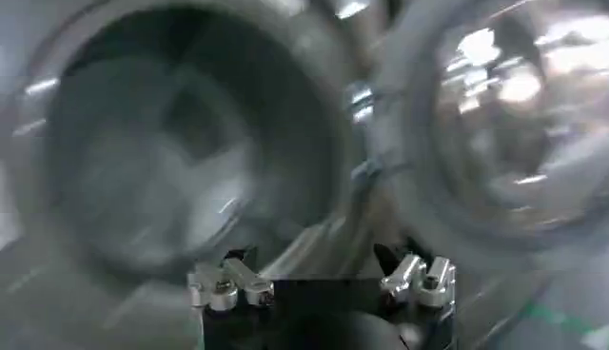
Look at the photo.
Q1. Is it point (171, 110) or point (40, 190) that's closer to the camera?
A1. It's point (40, 190).

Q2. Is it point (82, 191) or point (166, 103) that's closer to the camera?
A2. It's point (82, 191).

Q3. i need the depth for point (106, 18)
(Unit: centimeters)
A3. It's roughly 29.4 cm from the lens.

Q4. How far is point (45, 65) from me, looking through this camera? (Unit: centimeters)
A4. Around 27.8 cm.

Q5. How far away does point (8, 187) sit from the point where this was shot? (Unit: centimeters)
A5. The camera is 26.9 cm from point (8, 187).

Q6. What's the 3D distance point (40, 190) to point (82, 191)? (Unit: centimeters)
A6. Close to 3.8 cm.

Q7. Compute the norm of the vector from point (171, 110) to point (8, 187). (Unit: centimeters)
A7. About 17.1 cm apart.

